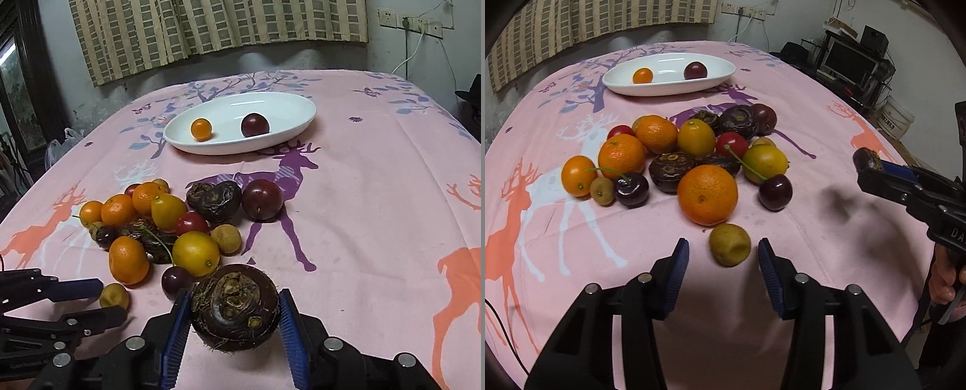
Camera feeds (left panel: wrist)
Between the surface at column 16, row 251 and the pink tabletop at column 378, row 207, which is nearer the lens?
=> The pink tabletop at column 378, row 207.
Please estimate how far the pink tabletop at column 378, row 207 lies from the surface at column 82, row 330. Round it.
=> 0.28m.
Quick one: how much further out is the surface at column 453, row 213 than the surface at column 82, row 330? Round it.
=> 0.06m.
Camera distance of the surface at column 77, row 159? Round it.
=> 0.50m.
